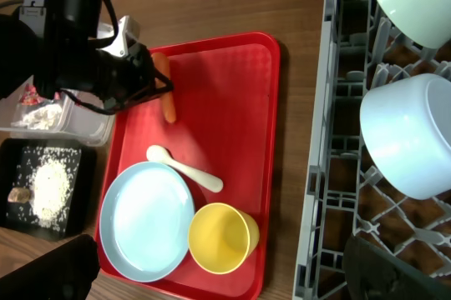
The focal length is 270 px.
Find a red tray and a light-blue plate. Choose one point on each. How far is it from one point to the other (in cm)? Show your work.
Red tray: pixel (225, 67), depth ≈ 44.9 cm
Light-blue plate: pixel (147, 213), depth ≈ 44.8 cm
Offset across the image ≈ 27.4 cm
Depth offset = 44.9 − 44.8 = 0.1 cm
Distance = √(offset across the image² + depth offset²) = √(27.4² + 0.1²) = 27.4 cm
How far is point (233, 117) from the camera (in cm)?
42.3
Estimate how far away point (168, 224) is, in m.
0.427
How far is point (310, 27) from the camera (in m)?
0.406
